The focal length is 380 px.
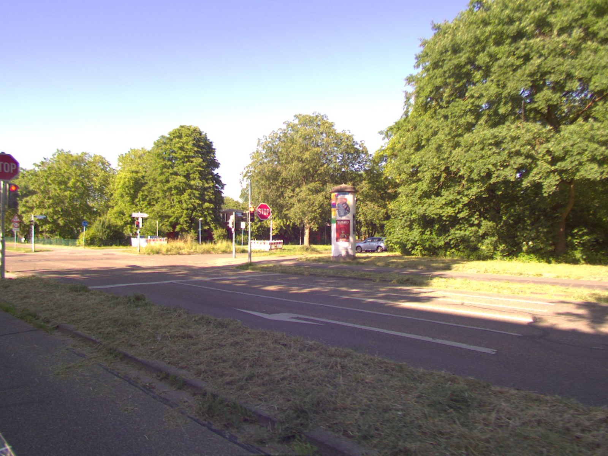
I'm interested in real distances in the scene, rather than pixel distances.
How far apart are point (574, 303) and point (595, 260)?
12527mm

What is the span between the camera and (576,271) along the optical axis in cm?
1493

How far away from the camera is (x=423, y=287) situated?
41.5 ft

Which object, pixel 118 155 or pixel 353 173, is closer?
pixel 353 173

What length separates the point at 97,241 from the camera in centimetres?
4306

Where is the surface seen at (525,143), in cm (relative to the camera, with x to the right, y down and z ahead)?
(806, -301, 1456)

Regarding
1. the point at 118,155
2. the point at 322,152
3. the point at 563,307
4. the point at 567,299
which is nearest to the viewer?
the point at 563,307

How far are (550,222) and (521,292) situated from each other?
935 centimetres

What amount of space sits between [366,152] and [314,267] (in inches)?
559

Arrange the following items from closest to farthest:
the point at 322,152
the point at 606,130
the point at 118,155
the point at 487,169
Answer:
the point at 606,130, the point at 487,169, the point at 322,152, the point at 118,155

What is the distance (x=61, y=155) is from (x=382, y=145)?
69618mm

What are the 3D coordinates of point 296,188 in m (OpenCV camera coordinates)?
(-0.65, -2.96, 29.50)

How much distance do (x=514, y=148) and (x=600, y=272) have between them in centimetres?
528

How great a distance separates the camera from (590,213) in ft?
69.2

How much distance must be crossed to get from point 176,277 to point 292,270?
543cm

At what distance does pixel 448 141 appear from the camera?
18632mm

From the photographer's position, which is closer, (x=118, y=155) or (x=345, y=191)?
(x=345, y=191)

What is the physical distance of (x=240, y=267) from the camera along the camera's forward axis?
1917 cm

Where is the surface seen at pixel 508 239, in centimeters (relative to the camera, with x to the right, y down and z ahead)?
(1080, 59, 2109)

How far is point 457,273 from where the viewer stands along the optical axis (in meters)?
15.7

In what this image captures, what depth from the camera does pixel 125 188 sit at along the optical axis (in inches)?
2137

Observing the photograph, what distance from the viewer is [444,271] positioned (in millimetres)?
16275

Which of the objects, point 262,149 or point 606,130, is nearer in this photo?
point 606,130
